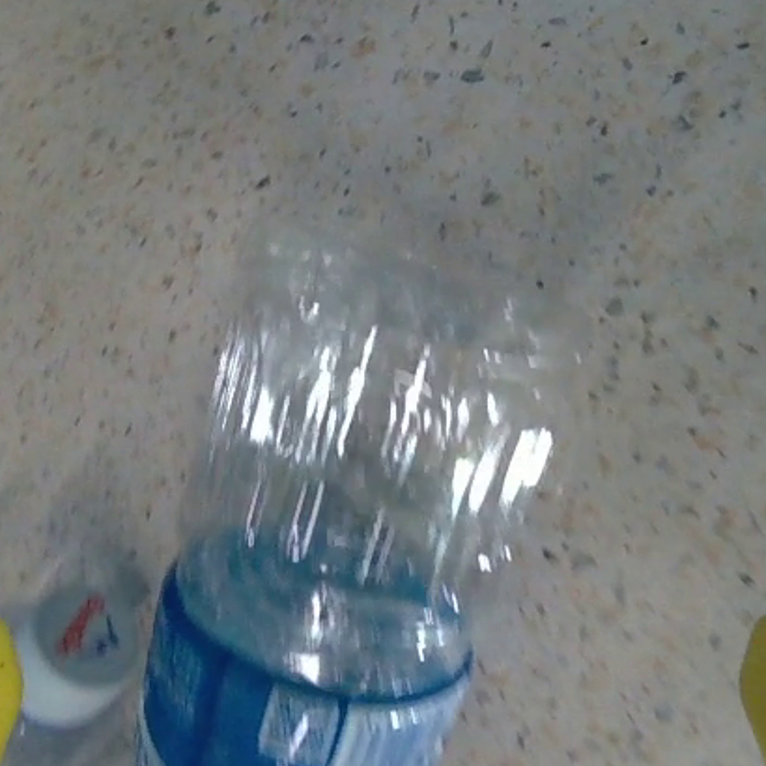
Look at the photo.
Along the approach axis only, how far from the fingertips to the blue-labelled bottle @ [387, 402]?
A) 0.048 m
B) 0.155 m
C) 0.087 m
C)
What lateral offset do the fingertips have to make up to be aligned with the blue-labelled bottle?
Right by 0.003 m
